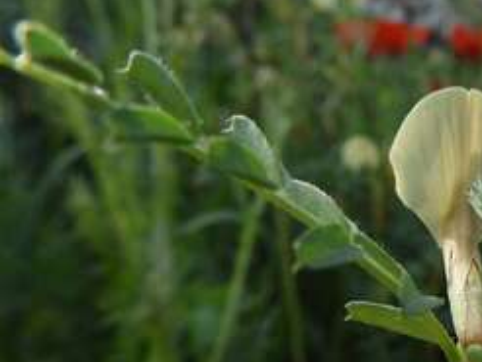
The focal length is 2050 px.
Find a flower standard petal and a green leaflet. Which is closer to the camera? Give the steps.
Flower standard petal: pixel (445, 186), depth ≈ 21.0 cm
Green leaflet: pixel (53, 51), depth ≈ 19.0 cm
Compare the depths: 19.0 < 21.0
Closer: green leaflet
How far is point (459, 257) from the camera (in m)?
0.212
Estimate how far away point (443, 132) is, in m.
0.207
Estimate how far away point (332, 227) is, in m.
0.197
